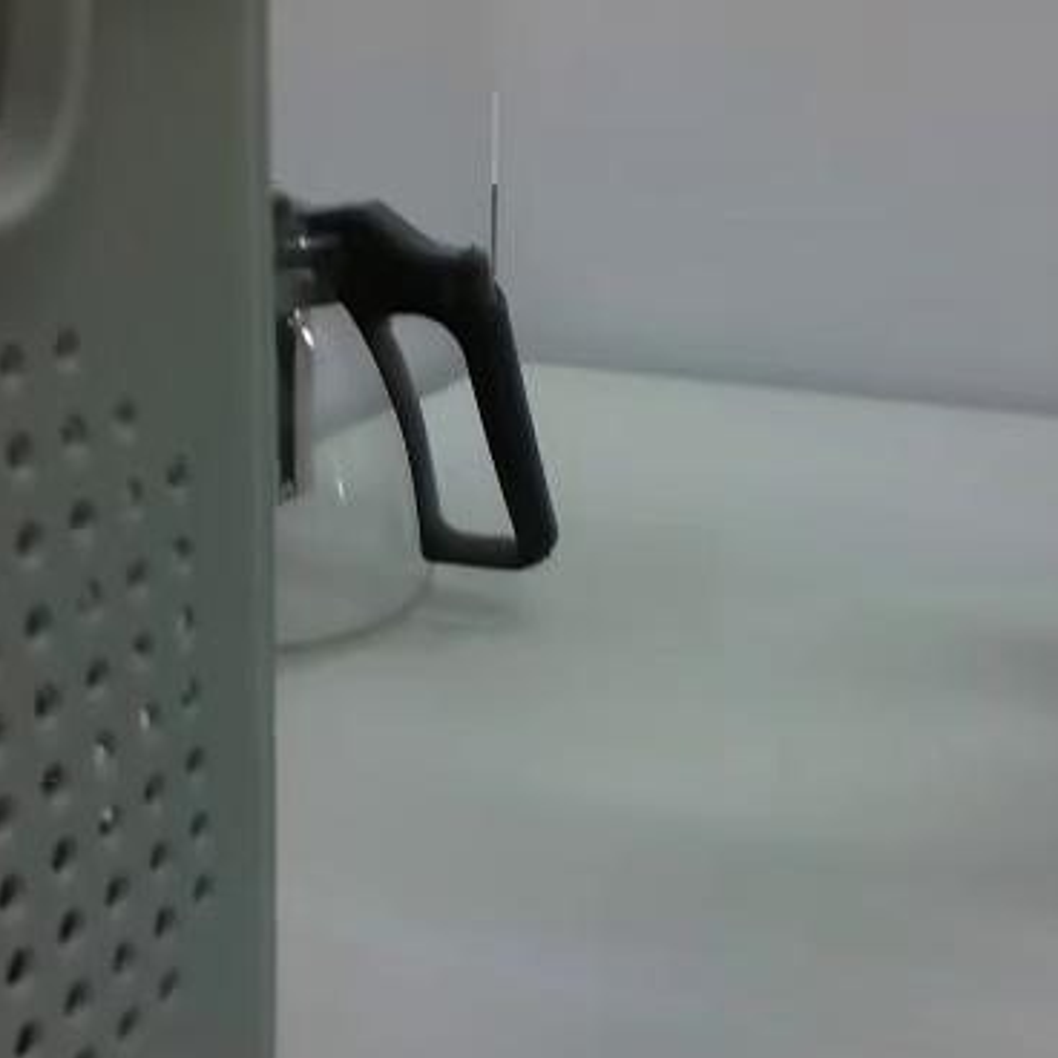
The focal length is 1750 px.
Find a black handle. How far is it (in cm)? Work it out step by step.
Location: (398, 271)
Opposite edges: (383, 205), (516, 567)
Size in pixels = sqrt((516 - 383)**2 + (567 - 205)**2) = 386 px
Real size ~ 10.8 cm
Depth = focal length * real size / size in pixels = 1750 * 10.8 / 386 = 49.0 cm
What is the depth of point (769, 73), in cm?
79.1
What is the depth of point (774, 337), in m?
0.834
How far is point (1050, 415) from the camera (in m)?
0.793
